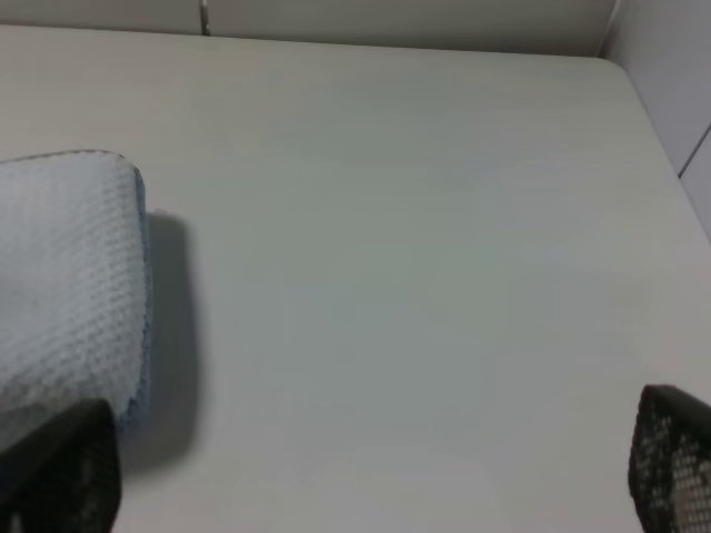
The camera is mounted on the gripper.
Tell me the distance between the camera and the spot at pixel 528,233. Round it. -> 53 cm
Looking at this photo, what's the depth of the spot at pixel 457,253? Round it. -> 50 cm
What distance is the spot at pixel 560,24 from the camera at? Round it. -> 72 cm
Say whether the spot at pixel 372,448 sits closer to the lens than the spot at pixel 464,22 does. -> yes
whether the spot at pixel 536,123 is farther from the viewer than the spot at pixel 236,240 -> yes
